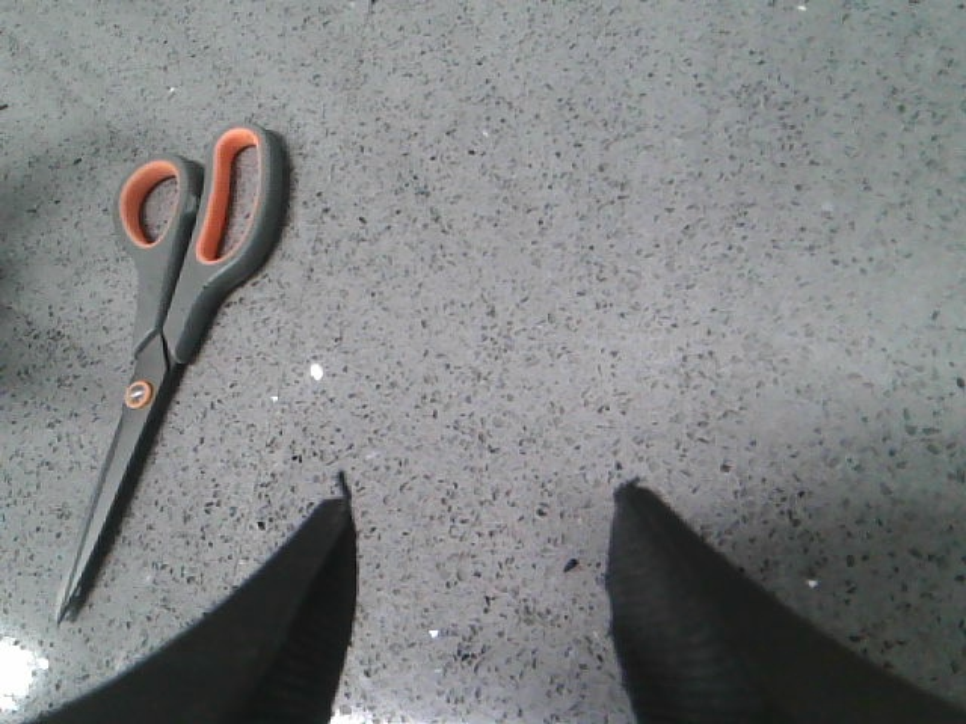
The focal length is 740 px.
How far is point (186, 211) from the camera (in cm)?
30.4
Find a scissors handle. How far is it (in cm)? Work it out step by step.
Position in the image: (213, 272)
Endpoints: (209, 326), (262, 128)
Size in pixels = sqrt((262 - 209)^2 + (326 - 128)^2) = 205 px
Real size: about 8.6 cm
Depth = focal length * real size / size in pixels = 740 * 8.6 / 205 = 31.0 cm
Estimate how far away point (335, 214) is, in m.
0.296
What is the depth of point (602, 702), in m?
0.203
